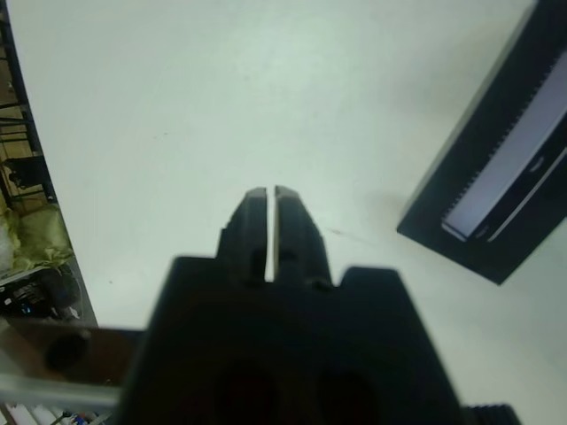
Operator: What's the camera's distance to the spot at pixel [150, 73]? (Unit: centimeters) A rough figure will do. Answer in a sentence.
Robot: In this image, the depth of the spot at pixel [150, 73] is roughly 24 centimeters.
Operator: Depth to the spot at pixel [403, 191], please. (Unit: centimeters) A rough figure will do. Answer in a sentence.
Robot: From the lens, the spot at pixel [403, 191] is about 16 centimeters away.
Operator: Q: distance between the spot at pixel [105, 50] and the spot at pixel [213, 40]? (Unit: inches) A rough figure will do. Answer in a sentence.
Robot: From the spot at pixel [105, 50] to the spot at pixel [213, 40] it is 6 inches.
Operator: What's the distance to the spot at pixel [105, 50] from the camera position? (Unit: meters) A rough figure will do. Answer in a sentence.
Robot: Seen from the camera, the spot at pixel [105, 50] lies at a depth of 0.26 meters.
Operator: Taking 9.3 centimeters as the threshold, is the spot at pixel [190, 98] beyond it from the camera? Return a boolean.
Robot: True
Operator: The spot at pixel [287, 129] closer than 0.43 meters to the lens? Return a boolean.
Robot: True
